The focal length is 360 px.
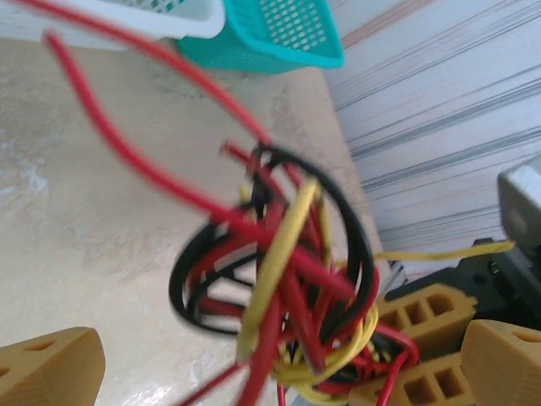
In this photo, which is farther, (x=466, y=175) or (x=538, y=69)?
(x=466, y=175)

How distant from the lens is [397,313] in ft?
0.552

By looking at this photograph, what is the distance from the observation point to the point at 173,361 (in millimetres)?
319

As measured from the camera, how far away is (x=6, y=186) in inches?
10.08

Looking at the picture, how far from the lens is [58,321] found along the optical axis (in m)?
0.259

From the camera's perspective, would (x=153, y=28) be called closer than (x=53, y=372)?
No

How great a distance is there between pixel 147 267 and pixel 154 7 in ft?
0.796

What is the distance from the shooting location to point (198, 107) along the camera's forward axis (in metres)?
0.425

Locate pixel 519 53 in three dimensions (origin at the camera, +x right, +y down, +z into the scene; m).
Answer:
(0.417, -0.250, 0.600)

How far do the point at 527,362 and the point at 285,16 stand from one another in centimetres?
58.5

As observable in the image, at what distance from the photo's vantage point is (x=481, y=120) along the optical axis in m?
0.650

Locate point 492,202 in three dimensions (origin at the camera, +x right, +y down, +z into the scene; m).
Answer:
(0.415, -0.002, 0.669)

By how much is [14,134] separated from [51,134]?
0.026m

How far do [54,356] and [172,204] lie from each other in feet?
0.956

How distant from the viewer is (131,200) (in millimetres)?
328

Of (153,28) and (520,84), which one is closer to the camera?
(153,28)

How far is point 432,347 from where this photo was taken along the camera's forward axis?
0.539ft
